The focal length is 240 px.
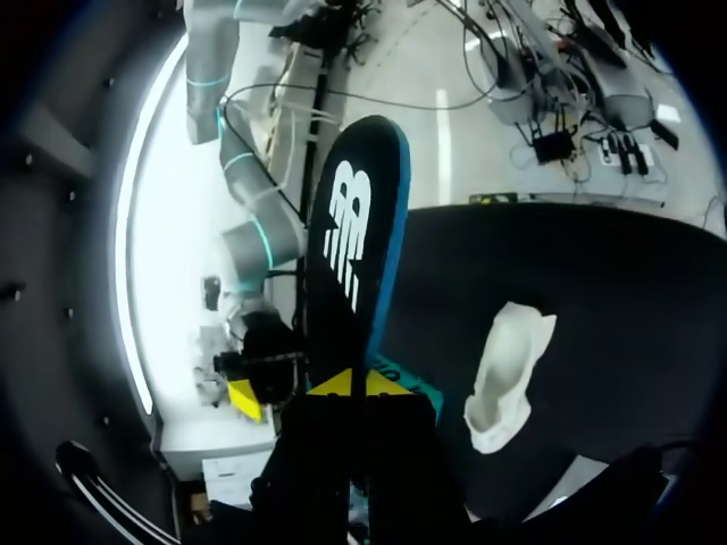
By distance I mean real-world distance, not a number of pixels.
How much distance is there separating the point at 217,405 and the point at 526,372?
3781 mm

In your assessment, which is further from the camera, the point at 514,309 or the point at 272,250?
the point at 272,250

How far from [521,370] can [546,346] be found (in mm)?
86

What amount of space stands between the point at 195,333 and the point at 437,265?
10.027 feet

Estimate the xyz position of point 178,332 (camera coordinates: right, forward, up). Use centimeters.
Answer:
(-230.2, 230.8, -67.5)

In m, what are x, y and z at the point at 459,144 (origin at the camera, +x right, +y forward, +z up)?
(0.583, 1.203, 0.806)

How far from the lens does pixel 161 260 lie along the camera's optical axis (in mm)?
2088

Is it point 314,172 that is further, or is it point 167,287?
point 314,172

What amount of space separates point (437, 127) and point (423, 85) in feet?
1.60

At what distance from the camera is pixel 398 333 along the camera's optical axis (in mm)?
590

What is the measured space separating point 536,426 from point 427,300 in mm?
355

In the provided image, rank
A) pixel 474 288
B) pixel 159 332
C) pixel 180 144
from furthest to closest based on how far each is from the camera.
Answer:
pixel 159 332, pixel 180 144, pixel 474 288

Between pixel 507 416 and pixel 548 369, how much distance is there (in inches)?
4.44

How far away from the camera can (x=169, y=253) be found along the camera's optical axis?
2.14m

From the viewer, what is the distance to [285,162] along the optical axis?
2825 mm

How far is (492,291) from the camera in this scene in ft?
1.25

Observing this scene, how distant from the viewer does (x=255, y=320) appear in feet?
0.96

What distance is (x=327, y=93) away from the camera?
2.79 metres

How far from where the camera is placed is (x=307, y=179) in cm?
302.0

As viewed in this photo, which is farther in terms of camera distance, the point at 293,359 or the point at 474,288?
the point at 474,288

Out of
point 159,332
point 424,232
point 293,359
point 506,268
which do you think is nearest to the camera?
point 293,359

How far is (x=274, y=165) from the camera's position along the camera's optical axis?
9.019 feet

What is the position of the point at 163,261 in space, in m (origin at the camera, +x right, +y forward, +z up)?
(-2.350, 2.100, 0.195)
